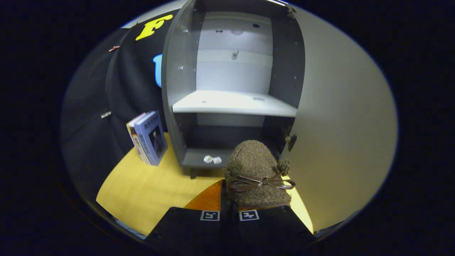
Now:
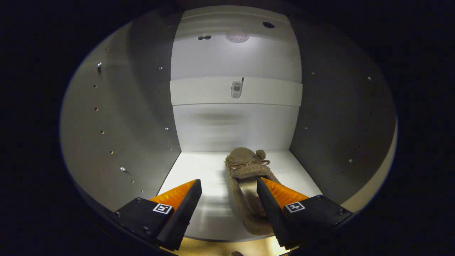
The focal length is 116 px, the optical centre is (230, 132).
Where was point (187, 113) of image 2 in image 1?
[205, 67]
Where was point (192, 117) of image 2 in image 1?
[209, 69]
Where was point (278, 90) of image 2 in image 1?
[258, 58]
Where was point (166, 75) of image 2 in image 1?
[197, 47]
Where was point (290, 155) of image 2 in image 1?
[267, 94]
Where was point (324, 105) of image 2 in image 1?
[281, 62]
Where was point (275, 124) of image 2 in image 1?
[256, 77]
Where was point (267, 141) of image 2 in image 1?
[252, 87]
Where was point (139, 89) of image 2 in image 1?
[191, 47]
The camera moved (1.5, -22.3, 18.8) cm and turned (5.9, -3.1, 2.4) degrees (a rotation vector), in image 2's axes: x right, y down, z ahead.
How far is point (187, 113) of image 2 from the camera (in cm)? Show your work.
Match in image 1: (205, 67)
Lens distortion: too large to triangulate
Depth ≈ 27.9 cm
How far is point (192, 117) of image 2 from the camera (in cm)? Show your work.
Match in image 1: (209, 69)
Lens distortion: too large to triangulate
Depth ≈ 28.4 cm
